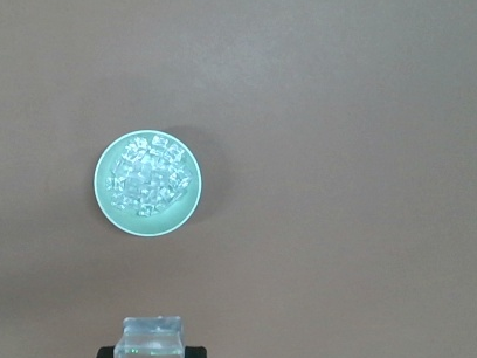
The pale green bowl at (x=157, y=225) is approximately 135 mm in width.
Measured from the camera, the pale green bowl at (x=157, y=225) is 595 mm away.
